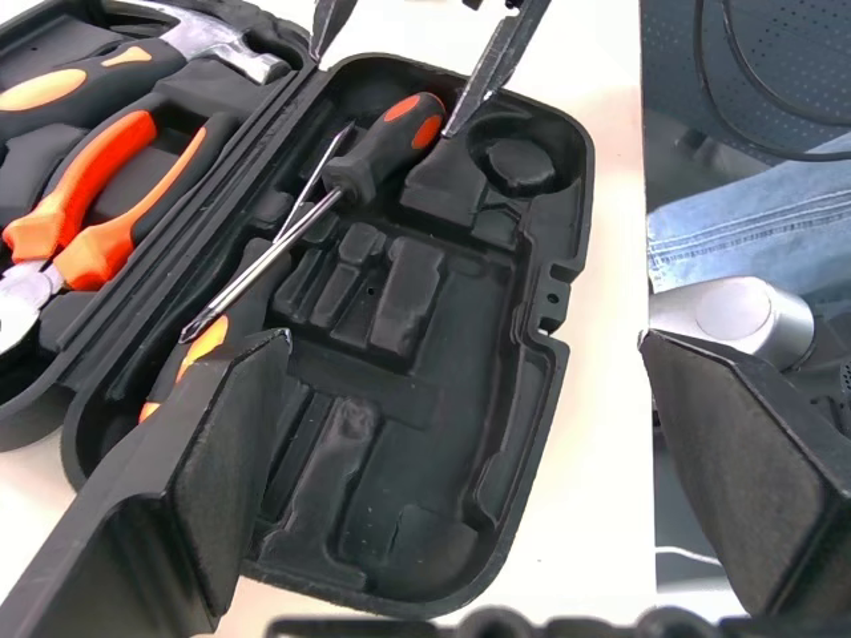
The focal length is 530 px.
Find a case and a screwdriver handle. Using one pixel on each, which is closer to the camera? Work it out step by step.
Case: at (420, 299), depth ≈ 19.4 cm
Screwdriver handle: at (403, 133), depth ≈ 23.8 cm
Comparison: 19.4 < 23.8
Closer to the camera: case
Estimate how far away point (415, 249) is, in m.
0.207
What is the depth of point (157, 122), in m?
0.234
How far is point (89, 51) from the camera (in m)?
0.248
